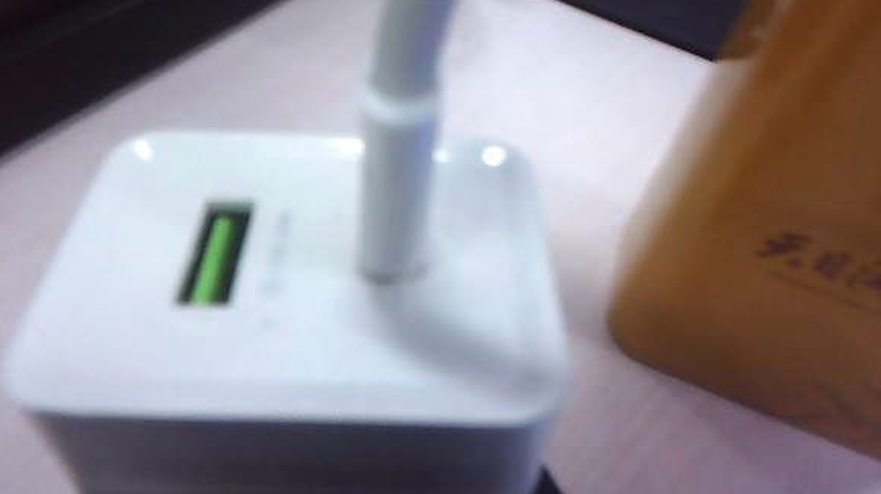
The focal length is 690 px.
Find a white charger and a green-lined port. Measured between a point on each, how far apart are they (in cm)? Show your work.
White charger: pixel (217, 362), depth ≈ 6.5 cm
Green-lined port: pixel (211, 278), depth ≈ 7.1 cm
Offset across the image ≈ 0.7 cm
Depth offset = 7.1 − 6.5 = 0.6 cm
Distance = √(offset across the image² + depth offset²) = √(0.7² + 0.6²) = 0.9 cm
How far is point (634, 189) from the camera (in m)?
0.233
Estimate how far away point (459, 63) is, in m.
0.270
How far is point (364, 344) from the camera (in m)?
0.067
